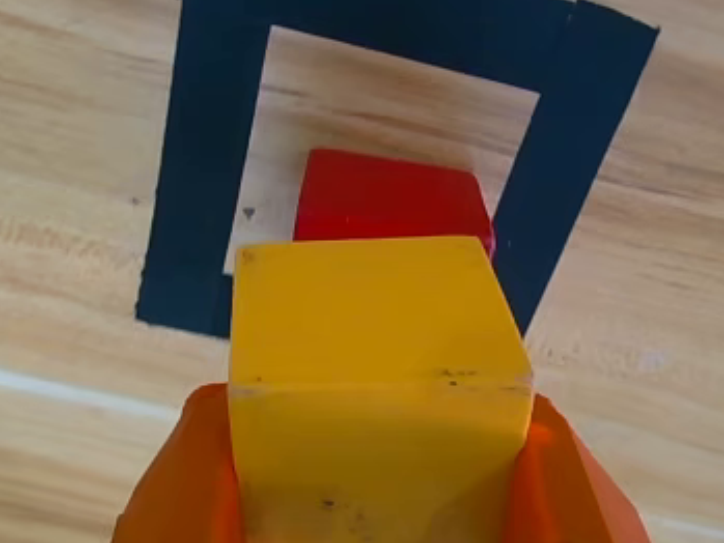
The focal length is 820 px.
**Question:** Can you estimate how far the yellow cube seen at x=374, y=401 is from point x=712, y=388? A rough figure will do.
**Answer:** 15 cm

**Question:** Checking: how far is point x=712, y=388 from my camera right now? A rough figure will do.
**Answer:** 22 cm

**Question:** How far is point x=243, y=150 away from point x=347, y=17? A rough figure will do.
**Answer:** 4 cm

